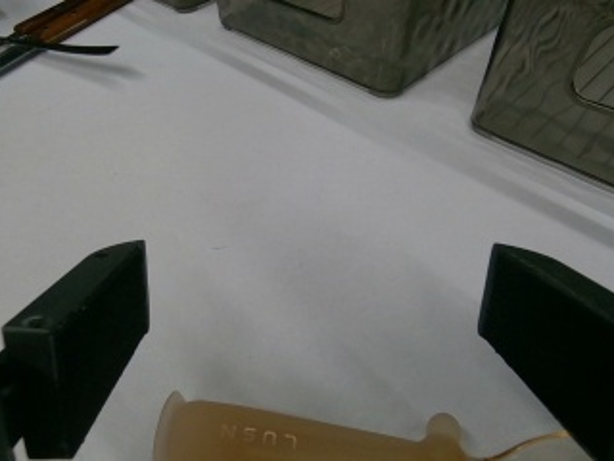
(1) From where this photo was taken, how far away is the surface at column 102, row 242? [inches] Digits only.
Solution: 6.5
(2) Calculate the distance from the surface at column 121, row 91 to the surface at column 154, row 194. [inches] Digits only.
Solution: 3.8
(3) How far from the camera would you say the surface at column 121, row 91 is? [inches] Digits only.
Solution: 9.5
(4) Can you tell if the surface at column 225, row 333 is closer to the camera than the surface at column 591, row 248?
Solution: yes
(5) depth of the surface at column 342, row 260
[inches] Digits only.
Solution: 6.3
